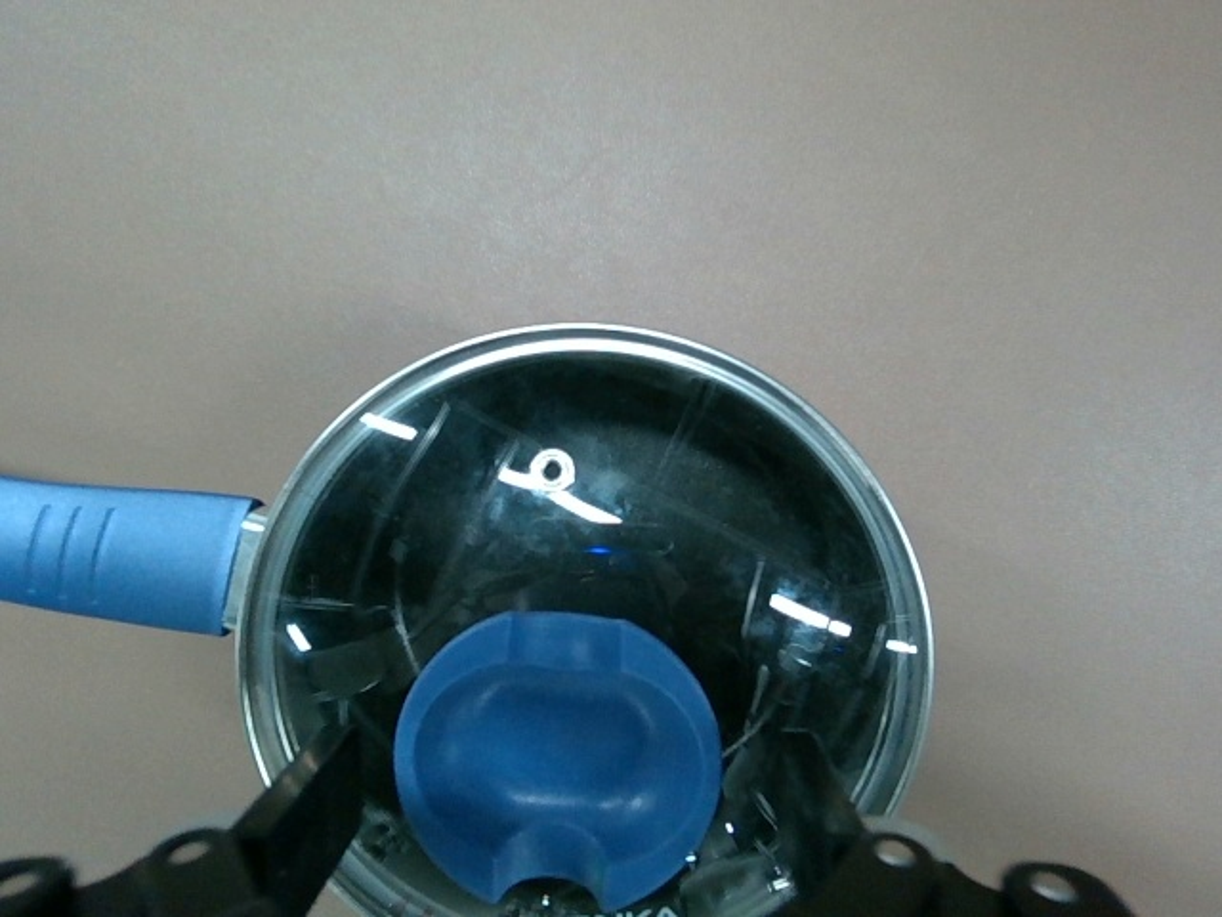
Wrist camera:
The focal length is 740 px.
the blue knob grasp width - 0.061 m
